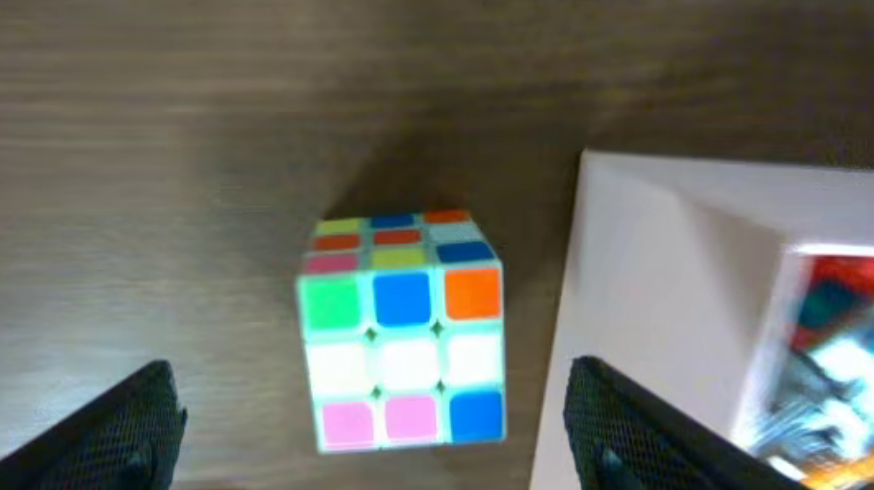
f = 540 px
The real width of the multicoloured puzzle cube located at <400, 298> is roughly 2.2 in.
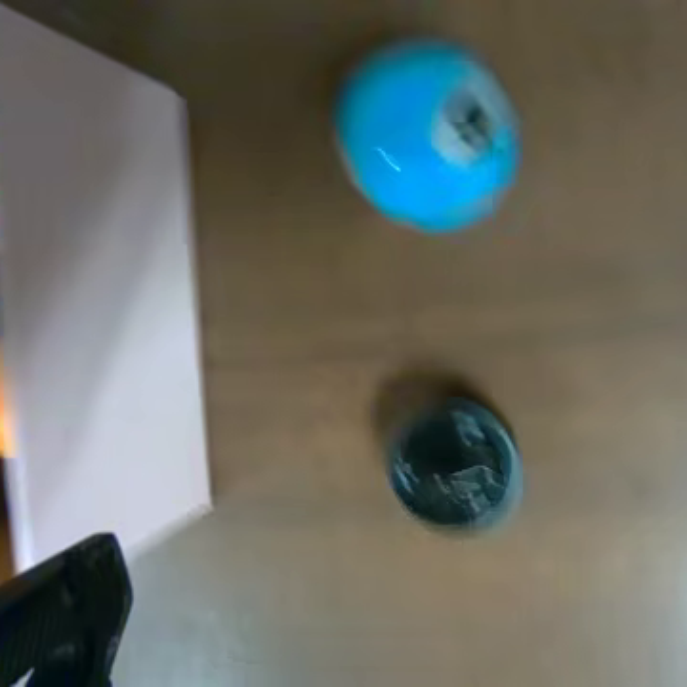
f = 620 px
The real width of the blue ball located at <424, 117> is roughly 2.3 in.
